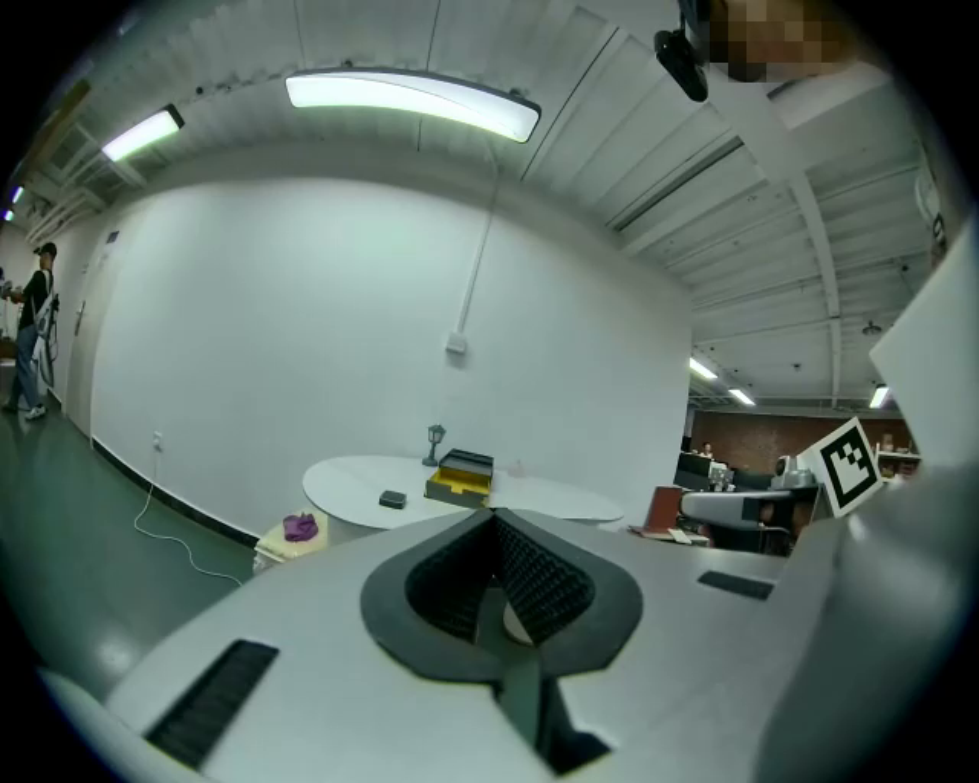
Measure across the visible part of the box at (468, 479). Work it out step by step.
Real size ≈ 20.5 cm
Opposite edges: (436, 472), (490, 484)
Apparent size = √((490 - 436)² + (484 - 472)²) = 55 px
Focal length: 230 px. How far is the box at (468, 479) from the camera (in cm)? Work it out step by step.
Distance = focal length × real size / apparent size = 230 × 20.5 / 55 = 85.7 cm
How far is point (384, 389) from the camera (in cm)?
102.6
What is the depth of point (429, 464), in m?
0.967
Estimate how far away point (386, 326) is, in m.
1.029
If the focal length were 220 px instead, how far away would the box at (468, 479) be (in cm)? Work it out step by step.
Distance = focal length × real size / apparent size = 220 × 20.5 / 55 = 82.0 cm
